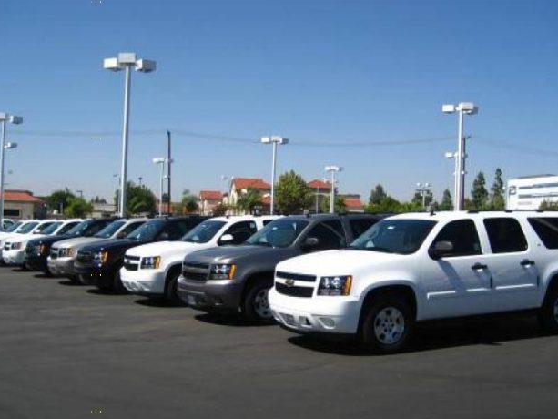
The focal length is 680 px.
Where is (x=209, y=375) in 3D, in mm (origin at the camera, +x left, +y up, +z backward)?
(792, -1901, -7696)

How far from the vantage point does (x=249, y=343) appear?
31.9ft

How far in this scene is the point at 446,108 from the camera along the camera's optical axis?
34.5 meters

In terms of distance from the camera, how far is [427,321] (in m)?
9.14

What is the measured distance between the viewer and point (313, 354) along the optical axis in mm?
8984

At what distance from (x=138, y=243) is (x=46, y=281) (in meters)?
5.10

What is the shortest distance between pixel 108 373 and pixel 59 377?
21.9 inches

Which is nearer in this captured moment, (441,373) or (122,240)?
(441,373)

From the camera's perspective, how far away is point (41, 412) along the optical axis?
6.14 m

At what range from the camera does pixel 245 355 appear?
887cm

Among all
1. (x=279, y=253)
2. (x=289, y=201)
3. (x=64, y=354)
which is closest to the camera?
(x=64, y=354)

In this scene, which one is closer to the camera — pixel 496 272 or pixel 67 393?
pixel 67 393

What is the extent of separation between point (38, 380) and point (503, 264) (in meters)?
6.48

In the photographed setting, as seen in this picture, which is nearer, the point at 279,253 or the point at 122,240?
the point at 279,253

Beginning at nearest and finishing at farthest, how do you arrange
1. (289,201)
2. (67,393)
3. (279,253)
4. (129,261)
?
1. (67,393)
2. (279,253)
3. (129,261)
4. (289,201)

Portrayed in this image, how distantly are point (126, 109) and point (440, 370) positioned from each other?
22760 mm

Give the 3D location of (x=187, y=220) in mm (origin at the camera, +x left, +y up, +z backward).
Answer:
(2241, -279, -16495)

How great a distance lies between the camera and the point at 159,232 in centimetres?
1609

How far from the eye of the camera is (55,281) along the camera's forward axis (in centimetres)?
1952

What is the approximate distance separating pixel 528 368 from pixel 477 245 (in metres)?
2.18

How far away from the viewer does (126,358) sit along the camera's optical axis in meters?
8.64

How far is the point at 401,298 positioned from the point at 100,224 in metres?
14.1

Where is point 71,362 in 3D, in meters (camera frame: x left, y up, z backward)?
(2.58, -1.90, -8.36)
